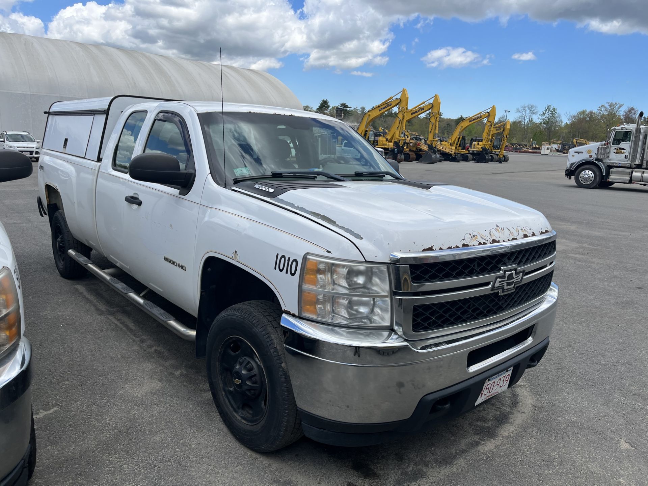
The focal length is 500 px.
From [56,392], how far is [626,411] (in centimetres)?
381

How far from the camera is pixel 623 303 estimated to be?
5609 mm

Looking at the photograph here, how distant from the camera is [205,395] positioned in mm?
3330

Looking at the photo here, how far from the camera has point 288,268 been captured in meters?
2.37

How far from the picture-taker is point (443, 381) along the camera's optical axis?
2.33 metres

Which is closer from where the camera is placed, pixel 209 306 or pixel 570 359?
pixel 209 306

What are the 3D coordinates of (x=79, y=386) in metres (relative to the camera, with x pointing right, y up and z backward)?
(-1.67, -0.98, -3.41)

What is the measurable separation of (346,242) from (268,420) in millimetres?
1036

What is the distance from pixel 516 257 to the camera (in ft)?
8.63

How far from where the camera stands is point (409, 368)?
2.21 meters

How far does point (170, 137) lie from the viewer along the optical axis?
3.65 meters

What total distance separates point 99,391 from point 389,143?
117 feet

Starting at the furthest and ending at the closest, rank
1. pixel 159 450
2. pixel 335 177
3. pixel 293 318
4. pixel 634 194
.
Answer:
1. pixel 634 194
2. pixel 335 177
3. pixel 159 450
4. pixel 293 318

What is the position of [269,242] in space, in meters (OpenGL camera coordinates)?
(-0.27, 0.00, -2.50)

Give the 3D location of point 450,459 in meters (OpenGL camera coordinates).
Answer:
(0.70, -1.19, -2.75)

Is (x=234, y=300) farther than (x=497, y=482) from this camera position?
Yes

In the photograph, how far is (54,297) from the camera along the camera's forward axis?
202 inches

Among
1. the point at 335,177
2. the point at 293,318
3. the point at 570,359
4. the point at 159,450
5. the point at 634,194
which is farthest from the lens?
the point at 634,194

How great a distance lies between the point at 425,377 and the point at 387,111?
1400 inches

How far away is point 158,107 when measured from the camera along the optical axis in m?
3.91

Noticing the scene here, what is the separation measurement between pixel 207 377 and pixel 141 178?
4.25 feet

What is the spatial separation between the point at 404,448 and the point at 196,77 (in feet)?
138

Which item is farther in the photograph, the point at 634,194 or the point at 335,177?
the point at 634,194
